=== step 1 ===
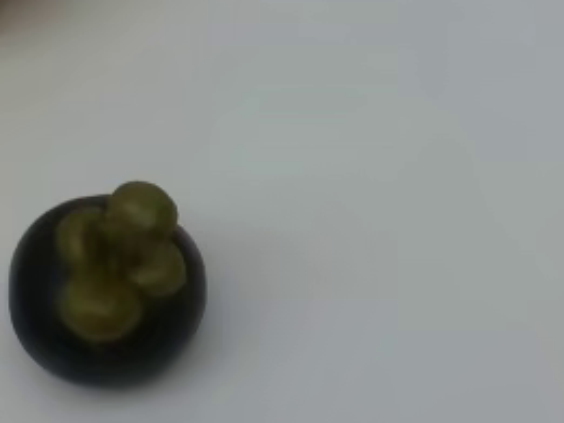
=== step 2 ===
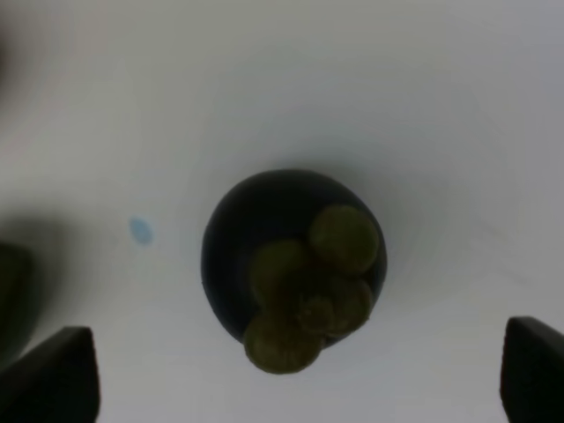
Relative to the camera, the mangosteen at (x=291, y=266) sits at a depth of 158 millimetres.
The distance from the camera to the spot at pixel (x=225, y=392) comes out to 225 millimetres.
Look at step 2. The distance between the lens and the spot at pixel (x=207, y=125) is 215 millimetres.
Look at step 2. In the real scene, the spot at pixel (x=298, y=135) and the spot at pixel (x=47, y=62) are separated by 104 millimetres, point to point.
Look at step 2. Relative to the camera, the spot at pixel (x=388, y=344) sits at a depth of 222 millimetres.
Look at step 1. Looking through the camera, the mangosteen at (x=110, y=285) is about 397 millimetres away.
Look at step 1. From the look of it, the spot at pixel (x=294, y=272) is 465 millimetres from the camera.
